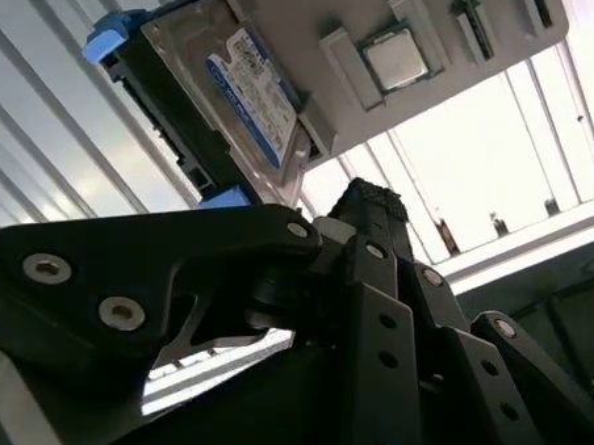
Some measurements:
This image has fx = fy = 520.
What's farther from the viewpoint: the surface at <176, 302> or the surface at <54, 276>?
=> the surface at <176, 302>
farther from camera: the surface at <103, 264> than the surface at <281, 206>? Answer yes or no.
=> no
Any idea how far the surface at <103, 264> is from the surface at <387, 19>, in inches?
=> 11.2 in
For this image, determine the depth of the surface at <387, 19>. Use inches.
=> 12.6 in
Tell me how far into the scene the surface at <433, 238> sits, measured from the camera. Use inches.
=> 15.9 in
